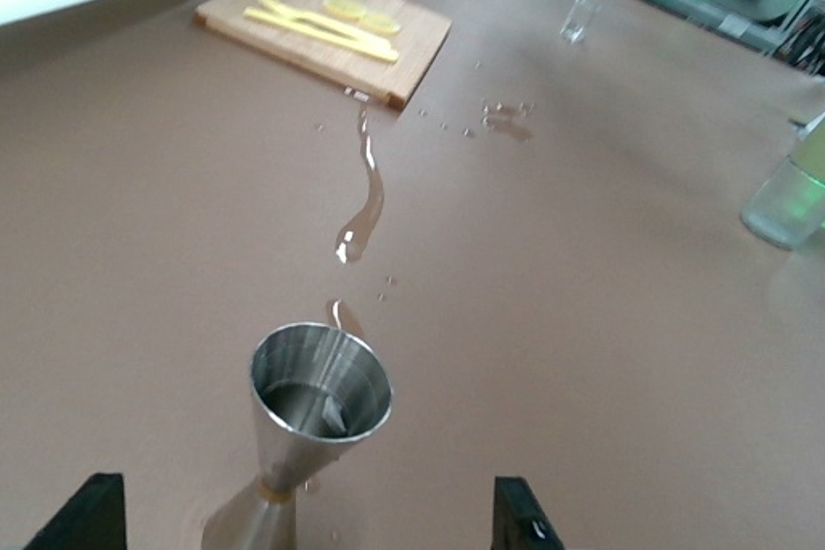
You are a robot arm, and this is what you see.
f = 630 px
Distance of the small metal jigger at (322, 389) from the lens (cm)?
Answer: 22.8
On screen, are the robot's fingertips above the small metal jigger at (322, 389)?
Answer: no
